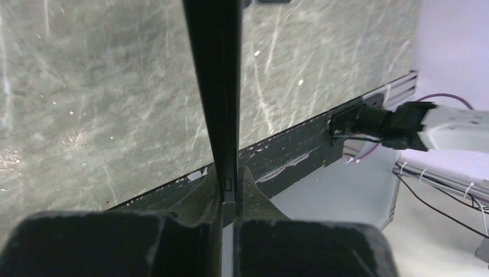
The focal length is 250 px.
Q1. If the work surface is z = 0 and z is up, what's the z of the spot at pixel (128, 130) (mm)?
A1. 0 millimetres

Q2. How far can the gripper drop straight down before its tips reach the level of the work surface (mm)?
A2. 174 millimetres

